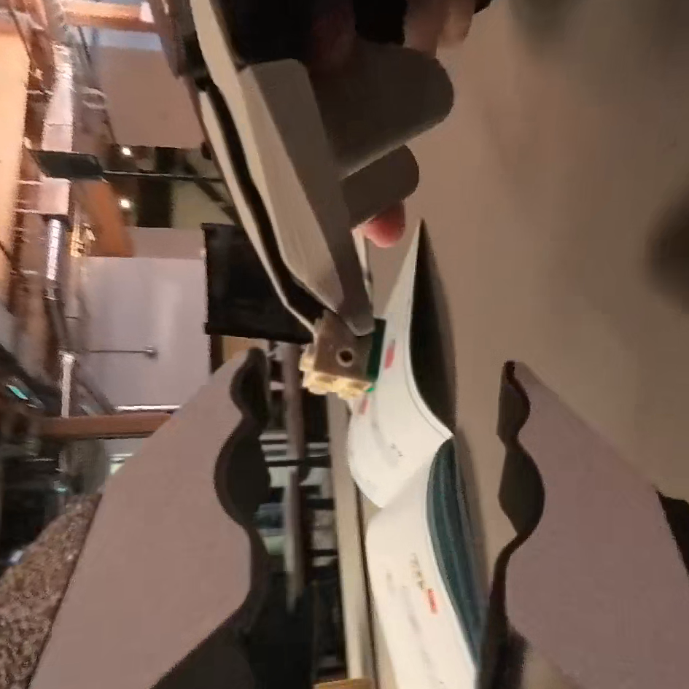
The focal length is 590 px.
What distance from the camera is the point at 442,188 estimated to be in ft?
0.937

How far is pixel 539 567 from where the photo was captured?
7.4 centimetres

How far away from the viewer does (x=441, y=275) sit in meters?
0.288

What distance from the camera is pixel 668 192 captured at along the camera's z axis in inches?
5.12

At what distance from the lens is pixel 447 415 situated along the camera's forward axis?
0.897 feet

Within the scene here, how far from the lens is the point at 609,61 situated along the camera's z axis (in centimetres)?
15.5

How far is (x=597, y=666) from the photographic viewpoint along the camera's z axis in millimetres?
61

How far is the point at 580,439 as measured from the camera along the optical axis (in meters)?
0.101

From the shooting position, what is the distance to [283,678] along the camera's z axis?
0.088 metres
